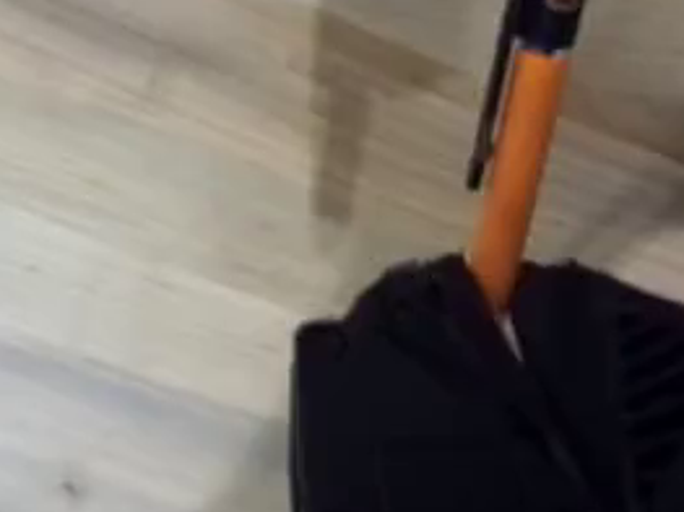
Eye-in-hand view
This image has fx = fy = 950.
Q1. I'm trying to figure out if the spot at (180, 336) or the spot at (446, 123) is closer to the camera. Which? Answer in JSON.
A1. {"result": "spot at (446, 123)"}

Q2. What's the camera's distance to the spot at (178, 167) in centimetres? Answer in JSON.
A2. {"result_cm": 26.5}

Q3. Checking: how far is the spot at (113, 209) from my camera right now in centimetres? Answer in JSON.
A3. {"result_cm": 27.3}

